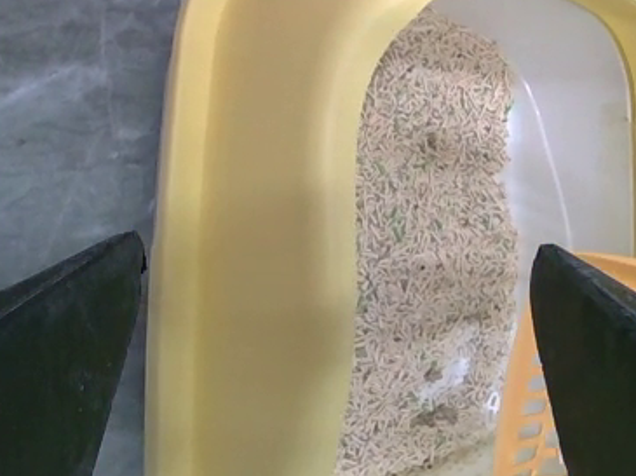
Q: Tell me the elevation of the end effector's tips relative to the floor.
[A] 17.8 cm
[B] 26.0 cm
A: [A]
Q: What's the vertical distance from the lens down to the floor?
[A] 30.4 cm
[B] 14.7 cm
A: [A]
